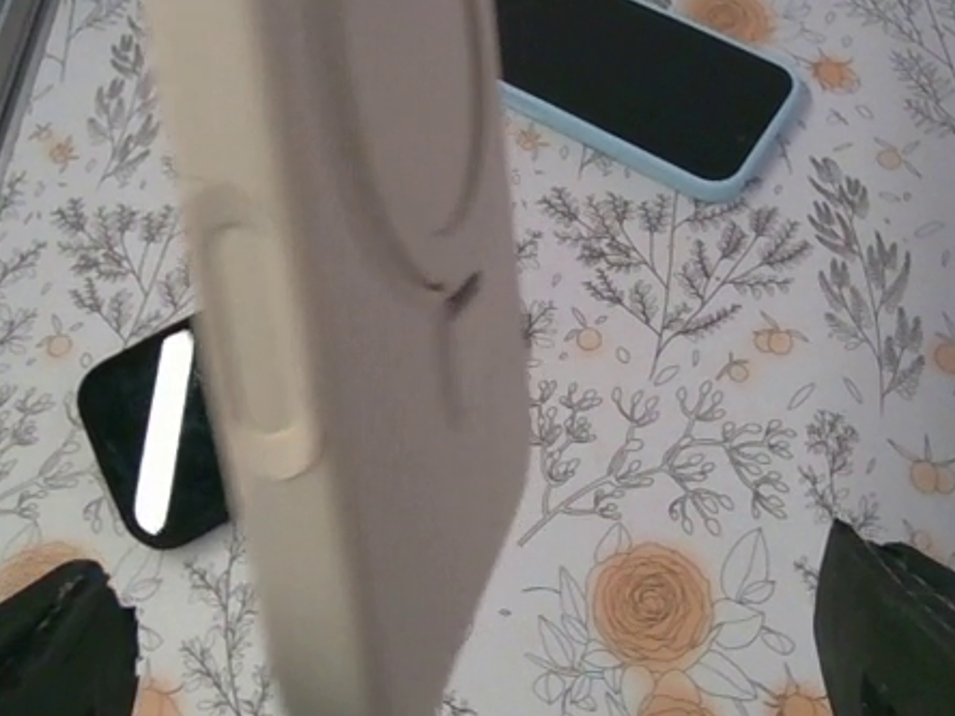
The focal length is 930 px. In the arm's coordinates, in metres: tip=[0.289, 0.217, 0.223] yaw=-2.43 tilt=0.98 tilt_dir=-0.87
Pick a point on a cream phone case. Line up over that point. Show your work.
Cream phone case: at (319, 11)
Where the gripper would land: (491, 637)
Error right in the image: about -0.014 m
Error up in the image: about 0.040 m
Image right, in the arm's axes = (cos(yaw), sin(yaw)) = (cos(-2.43), sin(-2.43)) = (-0.757, -0.653)
Image up, in the arm's axes = (-sin(yaw), cos(yaw)) = (0.653, -0.757)
Move = error right * image right + error up * image up = -0.014 * (-0.757, -0.653) + 0.040 * (0.653, -0.757) = (0.037, -0.021) m
Target = tip + move = (0.289, 0.217) + (0.037, -0.021) = (0.326, 0.196) m
Length of the move = sqrt(0.037^2 + (-0.021)^2) = 0.043 m
Lined up already (within 0.02 m)? 0.043 >= 0.02, so no
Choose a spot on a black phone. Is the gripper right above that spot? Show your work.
Black phone: at (143, 405)
Where the gripper would land: (491, 637)
Error right in the image: about -0.124 m
Error up in the image: about 0.110 m
Image right, in the arm's axes = (cos(yaw), sin(yaw)) = (cos(-2.43), sin(-2.43)) = (-0.757, -0.653)
Image up, in the arm's axes = (-sin(yaw), cos(yaw)) = (0.653, -0.757)
Move = error right * image right + error up * image up = -0.124 * (-0.757, -0.653) + 0.110 * (0.653, -0.757) = (0.166, -0.002) m
Target = tip + move = (0.289, 0.217) + (0.166, -0.002) = (0.455, 0.215) m
Length of the move = sqrt(0.166^2 + (-0.002)^2) = 0.166 m
Lined up (within 0.02 m)? 0.166 >= 0.02, so no
